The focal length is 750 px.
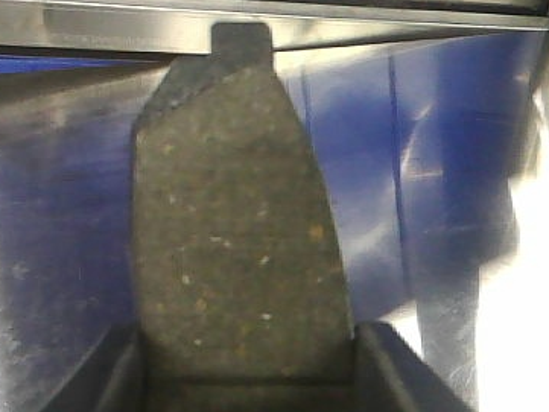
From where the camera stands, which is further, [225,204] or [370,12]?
[370,12]

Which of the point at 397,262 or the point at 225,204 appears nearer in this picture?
the point at 225,204

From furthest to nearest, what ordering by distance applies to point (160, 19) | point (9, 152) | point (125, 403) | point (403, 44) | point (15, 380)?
1. point (403, 44)
2. point (160, 19)
3. point (9, 152)
4. point (15, 380)
5. point (125, 403)

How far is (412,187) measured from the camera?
0.51 meters

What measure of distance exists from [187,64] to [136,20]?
50.0cm

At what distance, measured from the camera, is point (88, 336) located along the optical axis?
0.40m

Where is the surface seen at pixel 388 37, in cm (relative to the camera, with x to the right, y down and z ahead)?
(10.4, -15.4, 68.4)

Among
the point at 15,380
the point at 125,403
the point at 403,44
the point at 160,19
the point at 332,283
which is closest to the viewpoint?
the point at 125,403

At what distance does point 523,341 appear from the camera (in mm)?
405

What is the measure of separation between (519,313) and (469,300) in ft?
0.09

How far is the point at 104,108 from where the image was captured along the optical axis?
0.57 meters

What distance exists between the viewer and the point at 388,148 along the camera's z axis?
0.54 m

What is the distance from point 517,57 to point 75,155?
39.0 cm

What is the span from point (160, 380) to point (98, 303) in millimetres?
304

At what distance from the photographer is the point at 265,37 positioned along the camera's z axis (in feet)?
0.43

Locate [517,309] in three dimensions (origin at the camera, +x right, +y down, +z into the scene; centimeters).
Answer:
(13.4, 5.7, 42.3)

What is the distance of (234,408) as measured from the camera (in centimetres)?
11.5

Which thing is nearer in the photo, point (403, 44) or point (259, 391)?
point (259, 391)

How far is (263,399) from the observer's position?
116 millimetres

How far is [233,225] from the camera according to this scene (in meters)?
0.12

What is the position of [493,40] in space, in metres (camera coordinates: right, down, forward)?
(0.198, -0.151, 0.686)

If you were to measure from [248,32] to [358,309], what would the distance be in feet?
0.99

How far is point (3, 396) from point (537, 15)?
0.60 metres
